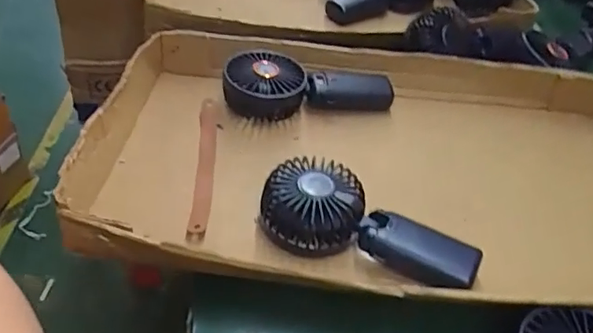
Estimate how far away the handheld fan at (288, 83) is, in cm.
61.1
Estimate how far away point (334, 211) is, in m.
0.435
